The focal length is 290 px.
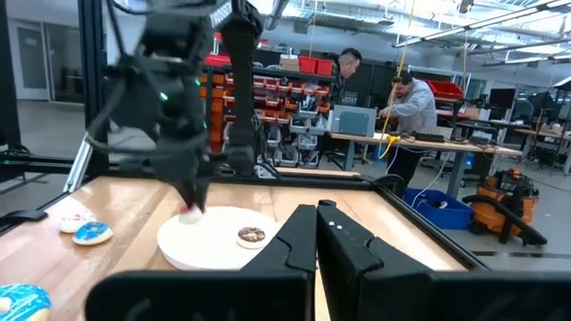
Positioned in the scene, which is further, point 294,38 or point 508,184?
point 294,38

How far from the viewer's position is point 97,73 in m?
0.62

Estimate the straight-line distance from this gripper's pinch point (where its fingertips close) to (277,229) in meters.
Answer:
0.40

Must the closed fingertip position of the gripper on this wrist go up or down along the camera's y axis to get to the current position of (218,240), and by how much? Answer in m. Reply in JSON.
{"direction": "down", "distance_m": 0.107}

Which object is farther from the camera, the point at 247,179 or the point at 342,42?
the point at 342,42

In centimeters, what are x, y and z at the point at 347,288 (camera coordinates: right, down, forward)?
(1.4, 2.9, 6.5)

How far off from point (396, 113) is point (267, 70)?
1140 mm

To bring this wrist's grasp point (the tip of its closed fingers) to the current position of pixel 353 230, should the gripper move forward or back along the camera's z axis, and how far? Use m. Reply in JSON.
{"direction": "back", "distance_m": 0.033}

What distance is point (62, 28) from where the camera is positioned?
383.0 cm

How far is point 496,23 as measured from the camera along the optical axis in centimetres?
404.5

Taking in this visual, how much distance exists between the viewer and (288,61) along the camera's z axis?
2.15 meters

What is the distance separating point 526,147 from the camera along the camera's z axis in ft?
14.98

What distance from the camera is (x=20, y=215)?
0.46m

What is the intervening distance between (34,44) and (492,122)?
5.96 metres

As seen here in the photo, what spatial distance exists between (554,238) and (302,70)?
2.61 meters

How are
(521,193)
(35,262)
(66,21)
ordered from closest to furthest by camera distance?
(35,262)
(521,193)
(66,21)

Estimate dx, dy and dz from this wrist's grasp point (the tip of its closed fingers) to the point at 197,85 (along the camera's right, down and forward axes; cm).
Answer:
(-12.1, -11.3, 24.4)

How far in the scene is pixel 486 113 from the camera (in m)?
3.61

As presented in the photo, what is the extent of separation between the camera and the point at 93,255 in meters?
0.39

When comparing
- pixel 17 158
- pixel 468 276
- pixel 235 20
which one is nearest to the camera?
pixel 468 276

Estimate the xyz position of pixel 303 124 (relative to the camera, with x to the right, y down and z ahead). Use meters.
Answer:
(0.125, -0.288, 2.204)

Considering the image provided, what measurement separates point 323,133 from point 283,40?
2.84m

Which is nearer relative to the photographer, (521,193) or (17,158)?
(17,158)

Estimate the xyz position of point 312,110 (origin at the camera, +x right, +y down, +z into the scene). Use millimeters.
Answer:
(191, -392, 2174)

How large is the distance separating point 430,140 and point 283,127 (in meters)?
1.27

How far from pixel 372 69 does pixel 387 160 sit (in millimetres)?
1962

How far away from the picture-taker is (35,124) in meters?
3.49
